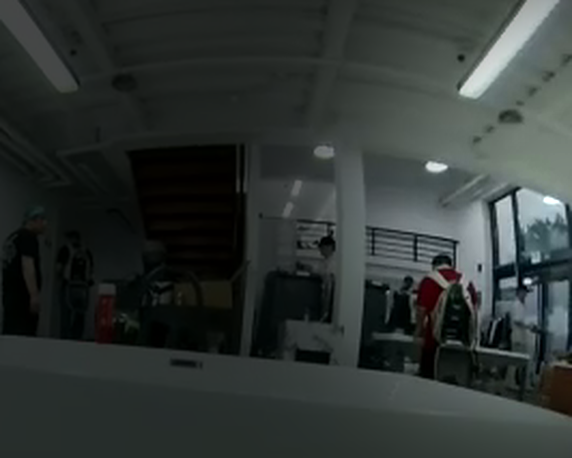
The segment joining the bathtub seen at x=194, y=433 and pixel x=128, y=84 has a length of 2.73 meters.
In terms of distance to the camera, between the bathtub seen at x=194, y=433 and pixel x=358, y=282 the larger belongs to pixel x=358, y=282.
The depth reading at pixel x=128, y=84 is 2.44 meters.
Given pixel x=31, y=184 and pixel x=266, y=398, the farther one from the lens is pixel x=31, y=184.
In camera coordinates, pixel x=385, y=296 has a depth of 3.63 meters.
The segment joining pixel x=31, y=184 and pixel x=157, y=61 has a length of 2.27 meters.
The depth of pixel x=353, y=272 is 3.21 meters.
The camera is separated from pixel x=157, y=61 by 2.76 meters.
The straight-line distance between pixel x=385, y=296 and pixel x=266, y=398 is 3.48 meters.
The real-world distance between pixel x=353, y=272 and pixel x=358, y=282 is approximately 0.10 meters.
